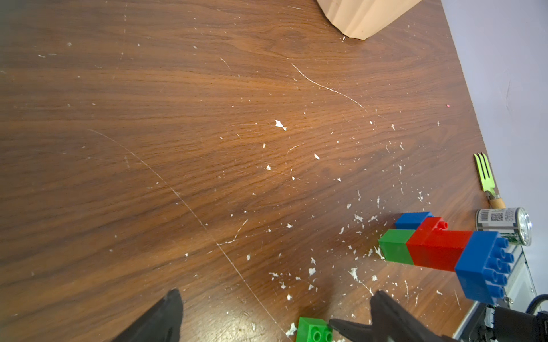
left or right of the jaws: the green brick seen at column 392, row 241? Right, I think.
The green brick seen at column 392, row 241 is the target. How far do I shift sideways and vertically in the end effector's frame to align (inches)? The gripper should go 6.4 in to the right and 3.9 in down.
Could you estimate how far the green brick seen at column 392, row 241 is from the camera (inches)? Its depth is about 10.4 in.
